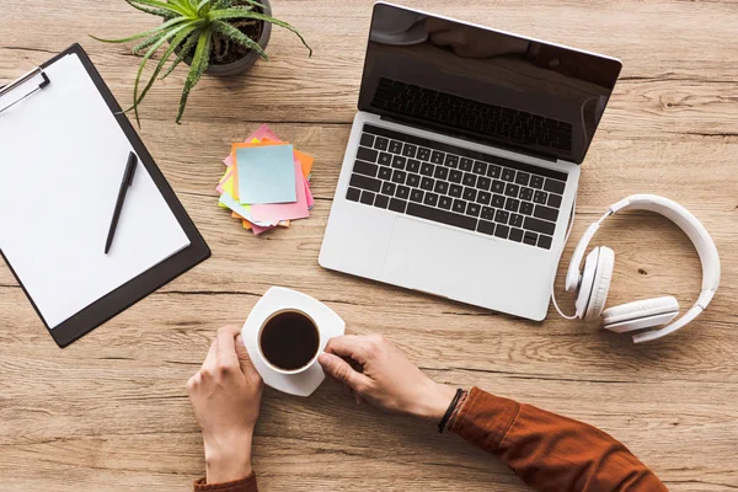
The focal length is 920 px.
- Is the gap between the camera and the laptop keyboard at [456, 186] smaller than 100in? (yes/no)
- Yes
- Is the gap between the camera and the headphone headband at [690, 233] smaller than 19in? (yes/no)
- No
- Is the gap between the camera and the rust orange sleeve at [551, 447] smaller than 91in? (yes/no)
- Yes
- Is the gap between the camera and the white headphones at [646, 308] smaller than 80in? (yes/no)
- Yes
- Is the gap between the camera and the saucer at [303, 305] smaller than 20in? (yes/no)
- No
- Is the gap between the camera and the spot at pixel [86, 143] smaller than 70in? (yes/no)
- Yes
